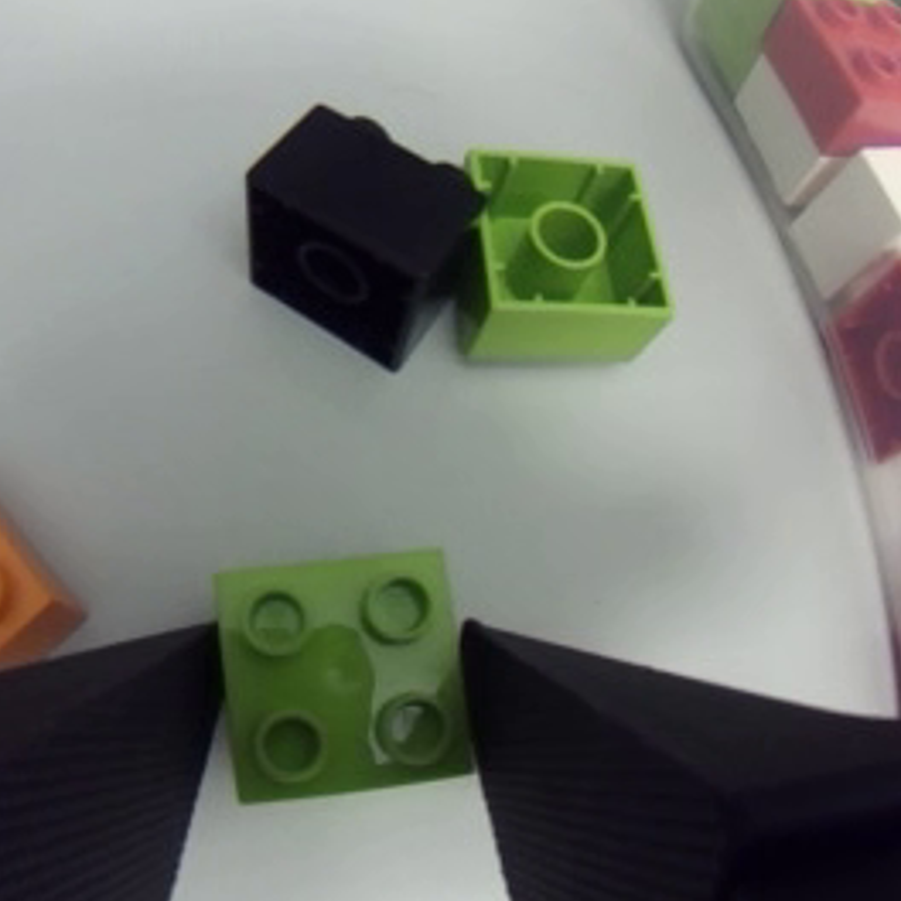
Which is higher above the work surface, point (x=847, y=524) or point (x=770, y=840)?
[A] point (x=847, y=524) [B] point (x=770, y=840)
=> B
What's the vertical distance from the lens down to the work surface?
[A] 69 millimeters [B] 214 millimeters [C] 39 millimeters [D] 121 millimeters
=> D
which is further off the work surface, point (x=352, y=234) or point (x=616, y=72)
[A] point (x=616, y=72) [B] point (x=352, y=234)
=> B
